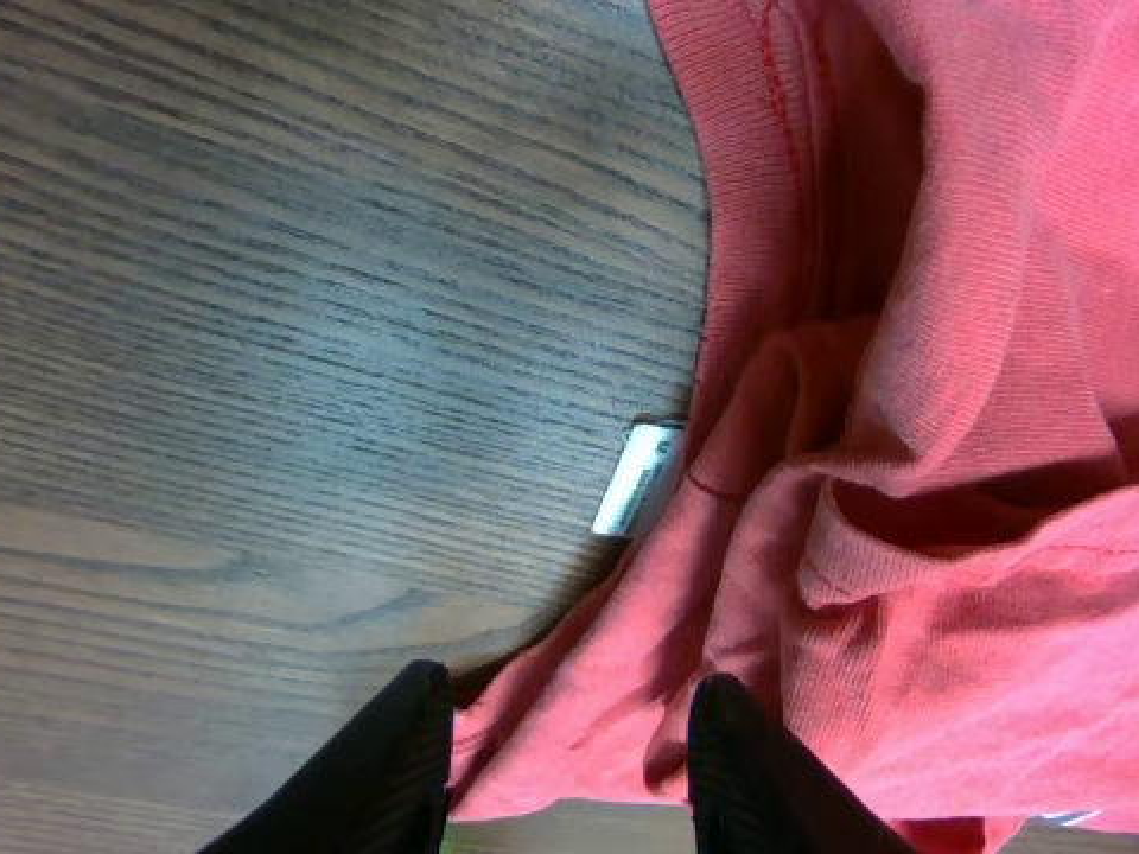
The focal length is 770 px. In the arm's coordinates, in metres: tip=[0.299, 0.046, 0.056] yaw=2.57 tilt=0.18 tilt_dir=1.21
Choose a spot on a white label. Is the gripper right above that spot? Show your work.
White label: pixel (646, 475)
Going straight down, the gripper lands at: (560, 399)
Gap right in the picture ~ 0.018 m
Gap up in the picture ~ -0.019 m
Picture right, in the arm's axes = (cos(yaw), sin(yaw)) = (cos(2.57), sin(2.57)) = (-0.841, 0.541)
Picture up, in the arm's axes = (-sin(yaw), cos(yaw)) = (-0.541, -0.841)
Move = gap right * picture right + gap up * picture up = 0.018 * (-0.841, 0.541) + (-0.019) * (-0.541, -0.841) = (-0.005, 0.026) m
Goal = tip + move = (0.299, 0.046) + (-0.005, 0.026) = (0.294, 0.072) m
Length of the move = sqrt((-0.005)**2 + 0.026**2) = 0.026 m
Lined up (within 0.02 m)? 0.026 >= 0.02, so no
